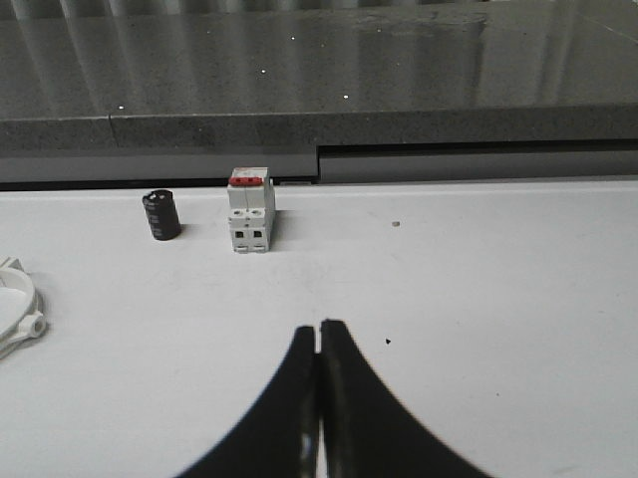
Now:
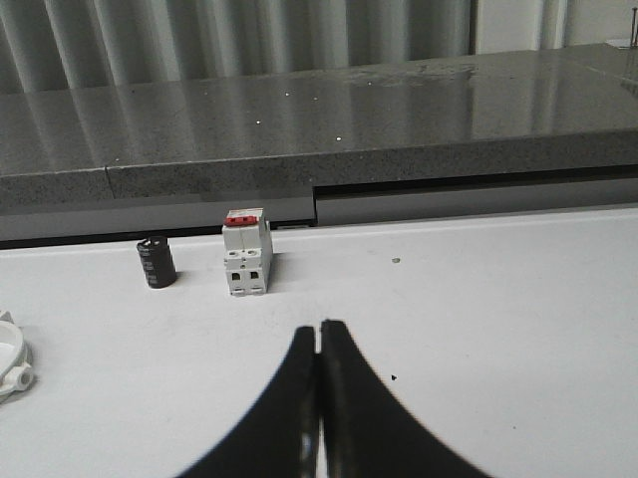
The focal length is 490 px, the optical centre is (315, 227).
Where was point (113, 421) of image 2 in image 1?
[124, 372]
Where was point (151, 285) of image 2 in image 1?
[156, 237]
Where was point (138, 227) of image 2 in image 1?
[140, 175]
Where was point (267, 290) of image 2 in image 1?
[270, 248]
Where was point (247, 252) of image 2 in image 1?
[251, 212]
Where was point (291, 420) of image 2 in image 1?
on the gripper
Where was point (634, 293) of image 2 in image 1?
[622, 269]
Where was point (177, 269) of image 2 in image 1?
[182, 222]
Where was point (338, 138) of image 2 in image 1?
[345, 96]
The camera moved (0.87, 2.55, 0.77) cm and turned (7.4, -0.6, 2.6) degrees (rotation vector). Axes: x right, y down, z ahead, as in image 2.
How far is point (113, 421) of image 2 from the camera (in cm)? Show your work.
Same point in image 1: (124, 372)
Lens distortion: small
Corrected for the turn = (124, 372) rotated by (-7.4, 0.6, -2.6) degrees = (129, 452)
Disparity in y = 452 - 421 = 31 px
Pixels from centre = 452 - 227 = 225 px
Depth = (focal length * move down - pixels from centre * move ahead) / disparity = (490 * 2.55 - 225 * 0.77) / 31 = (1249.5 - 173.25) / 31 = 1076.25 / 31 = 34.7 cm
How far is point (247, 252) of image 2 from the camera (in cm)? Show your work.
Same point in image 1: (251, 212)
Lens distortion: small
Corrected for the turn = (251, 212) rotated by (-7.4, 0.6, -2.6) degrees = (257, 278)
Disparity in y = 278 - 252 = 26 px
Pixels from centre = 278 - 227 = 51 px
Depth = (focal length * move down - pixels from centre * move ahead) / disparity = (490 * 2.55 - 51 * 0.77) / 26 = (1249.5 - 39.27) / 26 = 1210.23 / 26 = 46.5 cm
